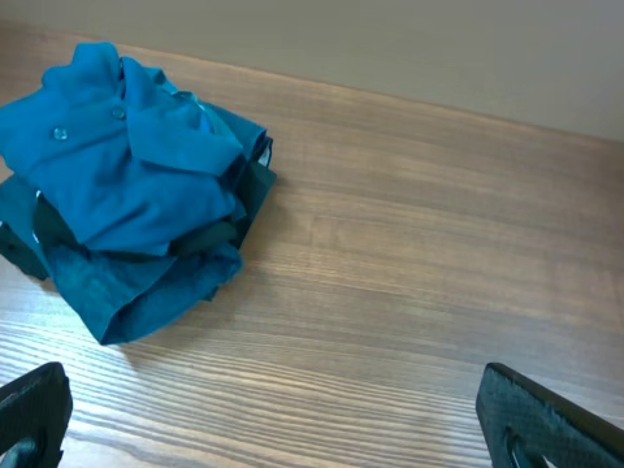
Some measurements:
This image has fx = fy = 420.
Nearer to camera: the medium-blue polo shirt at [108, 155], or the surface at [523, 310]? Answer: medium-blue polo shirt at [108, 155]
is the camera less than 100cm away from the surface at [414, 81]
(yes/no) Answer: Yes.
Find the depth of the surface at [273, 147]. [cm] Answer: 66.9
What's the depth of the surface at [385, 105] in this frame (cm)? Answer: 76.2
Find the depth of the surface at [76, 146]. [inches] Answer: 14.4
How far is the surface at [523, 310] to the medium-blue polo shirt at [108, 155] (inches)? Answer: 22.7
